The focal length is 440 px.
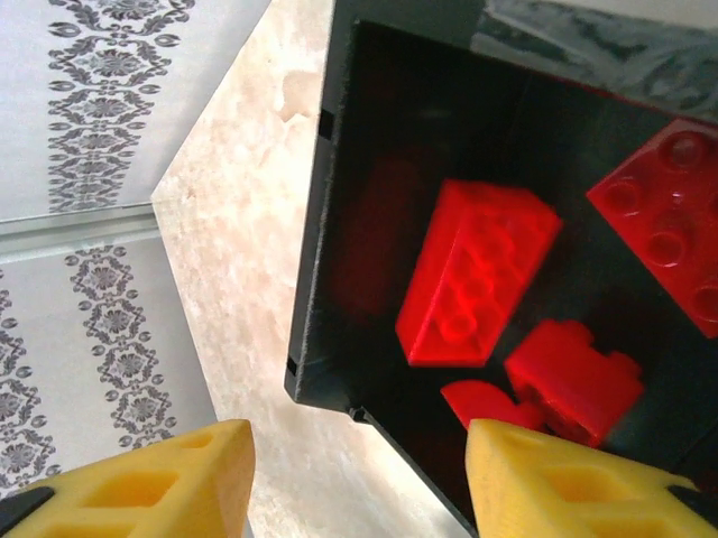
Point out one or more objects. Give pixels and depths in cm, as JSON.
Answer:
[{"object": "black bin", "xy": [325, 224], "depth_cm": 12.6}]

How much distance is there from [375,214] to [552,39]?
0.07 m

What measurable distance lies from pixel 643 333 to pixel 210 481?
13.4 cm

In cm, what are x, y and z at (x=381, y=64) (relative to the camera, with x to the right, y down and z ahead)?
(0.5, -5.0, 10.6)

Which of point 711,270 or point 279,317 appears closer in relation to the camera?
point 711,270

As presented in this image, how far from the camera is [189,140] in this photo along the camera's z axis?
0.40m

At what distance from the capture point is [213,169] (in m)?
0.38

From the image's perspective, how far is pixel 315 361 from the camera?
0.16m

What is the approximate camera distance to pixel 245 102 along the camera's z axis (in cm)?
30.5

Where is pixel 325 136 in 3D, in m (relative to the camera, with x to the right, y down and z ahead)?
(-0.009, -0.036, 0.114)

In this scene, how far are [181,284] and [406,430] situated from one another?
0.42 m

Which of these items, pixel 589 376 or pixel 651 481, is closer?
pixel 651 481

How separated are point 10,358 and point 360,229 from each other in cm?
55.6

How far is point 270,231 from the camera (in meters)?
0.32

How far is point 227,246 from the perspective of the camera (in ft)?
1.28

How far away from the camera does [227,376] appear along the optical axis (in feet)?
1.58

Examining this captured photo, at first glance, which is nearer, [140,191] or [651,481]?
[651,481]

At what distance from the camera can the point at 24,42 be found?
0.24 metres
